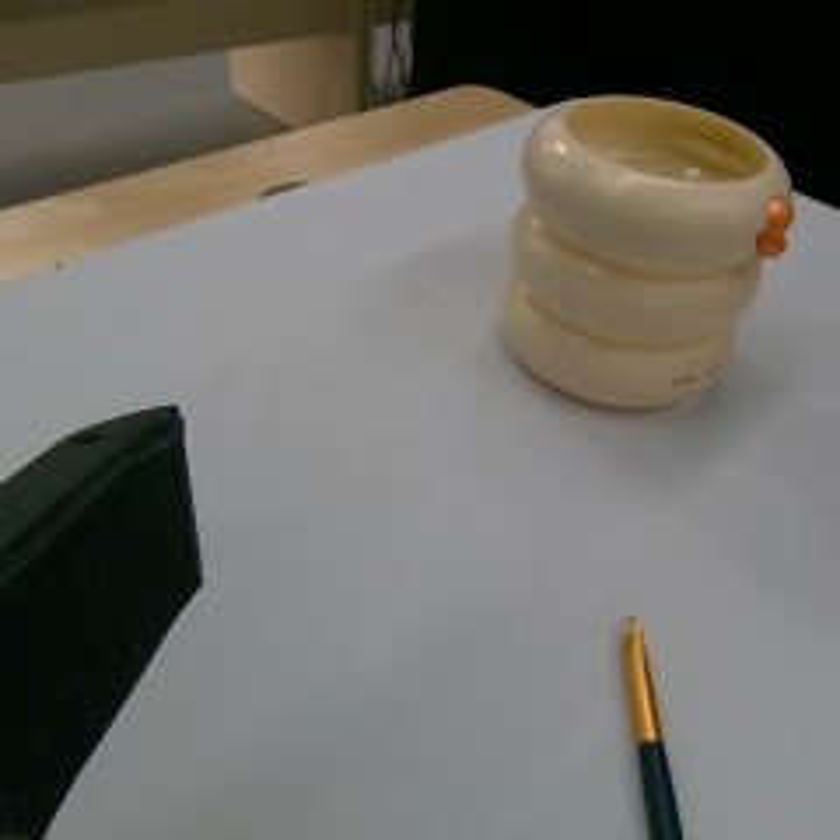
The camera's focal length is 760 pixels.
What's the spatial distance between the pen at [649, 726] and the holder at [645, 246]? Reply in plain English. About 15 cm apart.
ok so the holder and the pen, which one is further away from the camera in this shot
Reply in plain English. The holder, it's more distant.
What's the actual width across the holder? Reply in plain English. About 10 cm.
